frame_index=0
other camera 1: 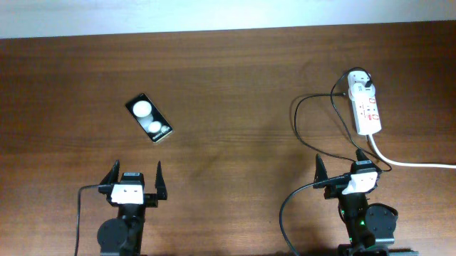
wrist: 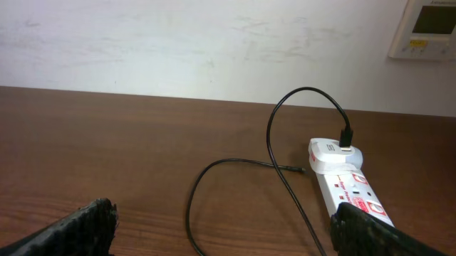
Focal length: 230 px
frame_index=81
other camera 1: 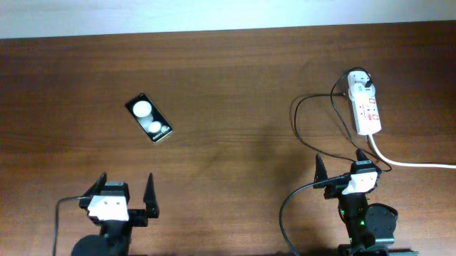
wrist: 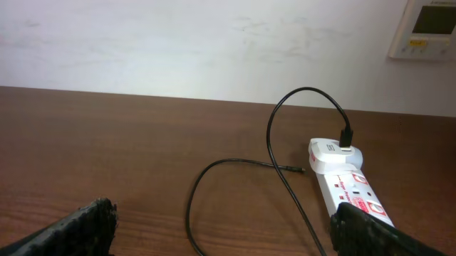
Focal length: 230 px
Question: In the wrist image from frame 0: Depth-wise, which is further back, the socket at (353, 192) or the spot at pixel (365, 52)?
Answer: The spot at pixel (365, 52).

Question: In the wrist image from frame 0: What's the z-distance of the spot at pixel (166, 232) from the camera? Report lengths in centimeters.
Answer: 27.6 cm.

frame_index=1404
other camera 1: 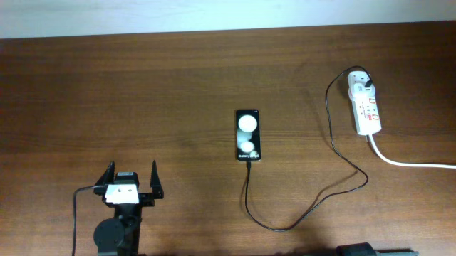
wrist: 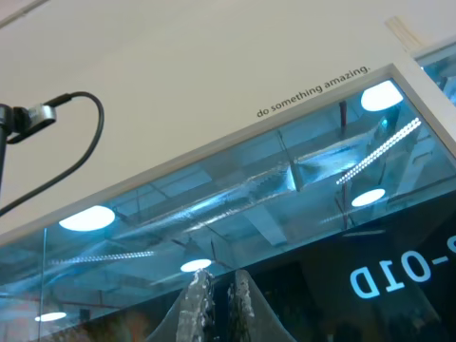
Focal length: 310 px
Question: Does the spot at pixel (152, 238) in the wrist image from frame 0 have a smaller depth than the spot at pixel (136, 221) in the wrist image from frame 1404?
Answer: Yes.

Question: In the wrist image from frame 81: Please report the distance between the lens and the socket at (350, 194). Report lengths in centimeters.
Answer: 30.7 cm.

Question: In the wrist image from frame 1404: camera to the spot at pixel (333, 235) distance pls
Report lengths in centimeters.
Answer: 99.0 cm.

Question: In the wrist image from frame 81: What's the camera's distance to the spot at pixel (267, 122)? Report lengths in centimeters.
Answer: 53.1 cm.

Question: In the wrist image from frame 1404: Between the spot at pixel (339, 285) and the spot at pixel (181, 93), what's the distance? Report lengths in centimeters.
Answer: 96.5 cm.

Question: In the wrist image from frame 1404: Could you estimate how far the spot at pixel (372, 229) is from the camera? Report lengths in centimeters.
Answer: 96.0 cm.

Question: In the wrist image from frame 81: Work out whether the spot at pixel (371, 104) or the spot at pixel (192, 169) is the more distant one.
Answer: The spot at pixel (371, 104).

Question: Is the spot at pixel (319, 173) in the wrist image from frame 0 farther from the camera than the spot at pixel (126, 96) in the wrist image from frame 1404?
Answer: No.

